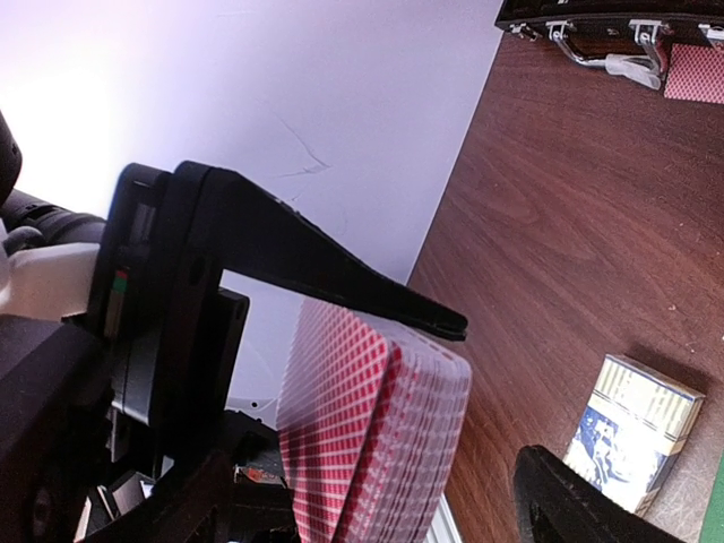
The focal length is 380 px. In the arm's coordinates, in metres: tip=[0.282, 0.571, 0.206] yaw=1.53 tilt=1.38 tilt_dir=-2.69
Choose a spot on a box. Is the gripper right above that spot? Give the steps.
Box: pixel (637, 421)
Going straight down, the gripper lands at: (374, 474)
Gap right in the picture ≈ -0.019 m (measured in the arm's xy plane; from this camera angle, the point appears right of the landing spot)
Gap up in the picture ≈ 0.017 m
Picture right, in the arm's axes = (cos(yaw), sin(yaw)) = (cos(1.53), sin(1.53)) = (0.041, 0.999)
Picture up, in the arm's axes = (-sin(yaw), cos(yaw)) = (-0.999, 0.041)
Move = gap right × picture right + gap up × picture up = -0.019 × (0.041, 0.999) + 0.017 × (-0.999, 0.041) = (-0.018, -0.018) m
Target = tip + move = (0.282, 0.571) + (-0.018, -0.018) = (0.264, 0.553) m
Length of the move = √((-0.018)² + (-0.018)²) = 0.025 m
Lined up (within 0.02 m)? 0.025 ≥ 0.02, so no
